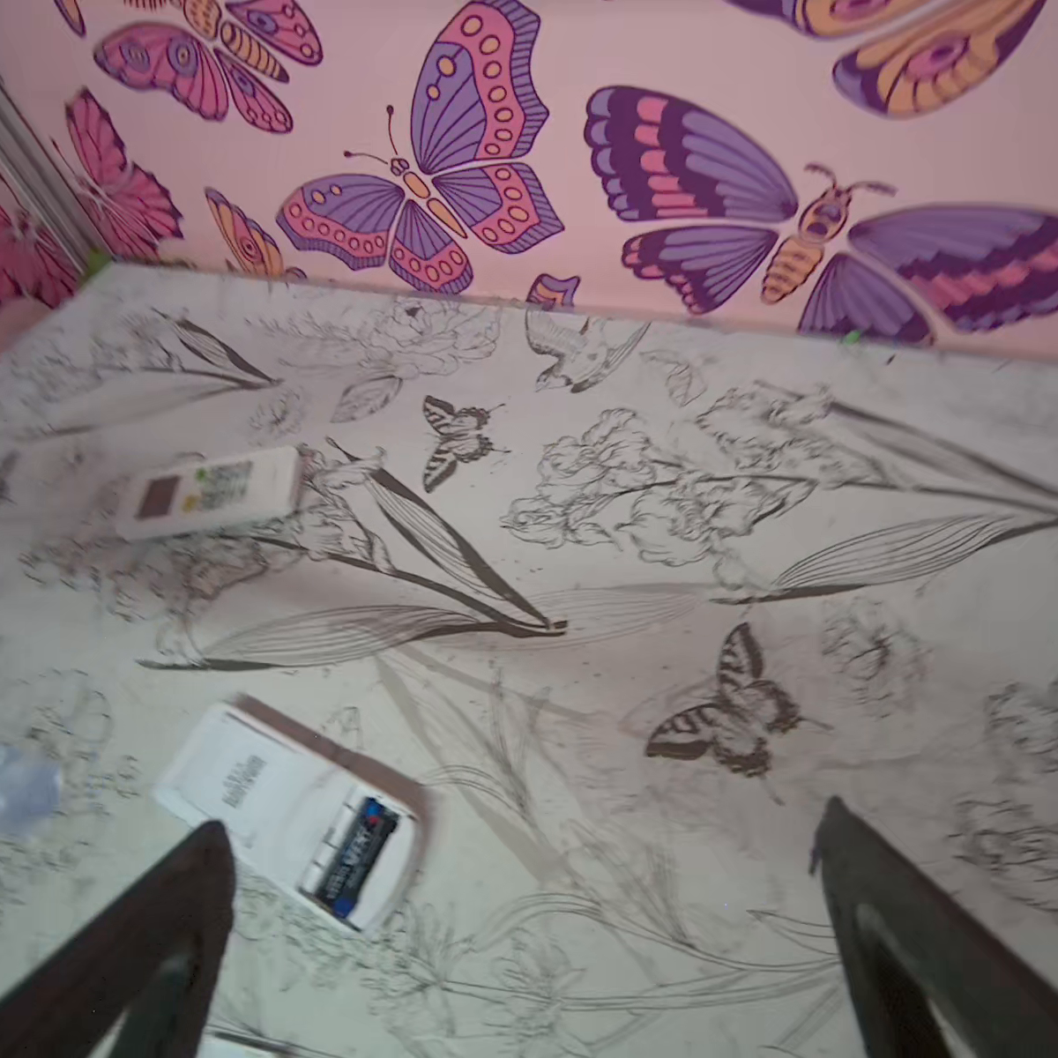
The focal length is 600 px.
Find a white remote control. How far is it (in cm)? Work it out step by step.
Location: (207, 494)
Endpoints: (119, 509), (301, 479)
Size in the image = sqrt((301 - 119)^2 + (509 - 479)^2) = 184 px
Physical size: about 13.7 cm
Depth = focal length * physical size / size in the image = 600 * 13.7 / 184 = 44.7 cm
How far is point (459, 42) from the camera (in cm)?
43.9
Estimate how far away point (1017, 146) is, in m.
0.372
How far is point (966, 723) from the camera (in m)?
0.297
